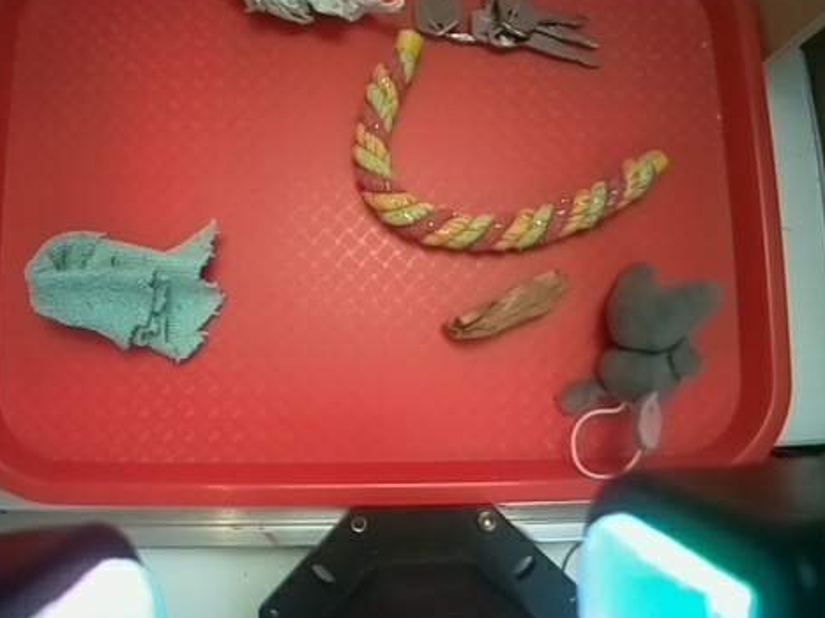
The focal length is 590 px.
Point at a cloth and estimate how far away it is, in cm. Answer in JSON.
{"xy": [122, 288], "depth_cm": 25.7}
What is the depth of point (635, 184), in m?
0.285
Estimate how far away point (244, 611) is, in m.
0.280
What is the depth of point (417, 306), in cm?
28.7
